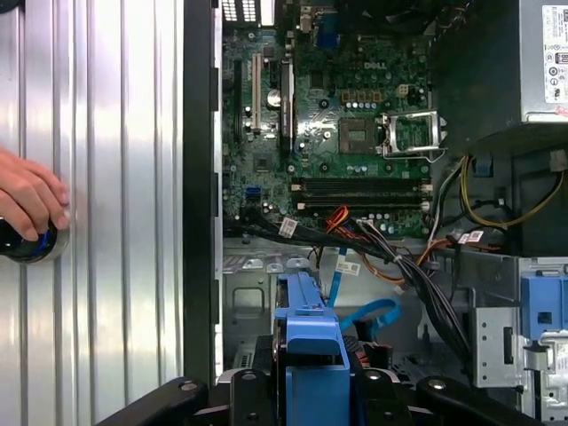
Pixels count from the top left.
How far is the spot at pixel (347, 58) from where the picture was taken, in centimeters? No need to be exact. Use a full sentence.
In camera coordinates, the spot at pixel (347, 58) has a depth of 41 centimeters.
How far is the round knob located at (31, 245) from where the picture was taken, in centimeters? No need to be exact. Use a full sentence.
In camera coordinates, the round knob located at (31, 245) has a depth of 37 centimeters.
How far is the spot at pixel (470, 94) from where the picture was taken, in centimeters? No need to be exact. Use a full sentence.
In camera coordinates, the spot at pixel (470, 94) has a depth of 34 centimeters.
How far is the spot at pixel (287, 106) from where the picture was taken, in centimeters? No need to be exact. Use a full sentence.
In camera coordinates, the spot at pixel (287, 106) has a depth of 34 centimeters.
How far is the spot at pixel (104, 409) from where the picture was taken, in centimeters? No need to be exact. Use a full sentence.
In camera coordinates, the spot at pixel (104, 409) has a depth of 41 centimeters.
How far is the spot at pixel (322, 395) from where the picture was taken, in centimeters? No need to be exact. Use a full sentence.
In camera coordinates, the spot at pixel (322, 395) has a depth of 11 centimeters.
